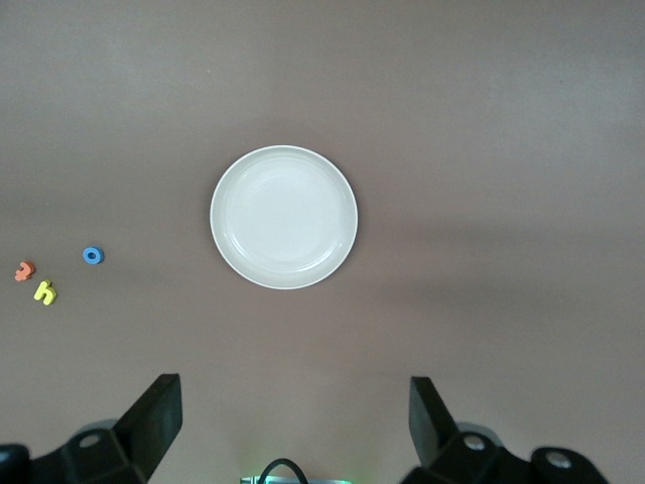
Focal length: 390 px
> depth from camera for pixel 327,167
Roughly 51.5 cm.
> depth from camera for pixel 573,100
Roughly 51.4 cm.
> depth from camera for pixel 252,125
Roughly 51.7 cm.
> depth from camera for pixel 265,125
Roughly 51.8 cm.
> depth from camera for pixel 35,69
Roughly 49.4 cm.
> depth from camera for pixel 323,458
Roughly 66.6 cm.
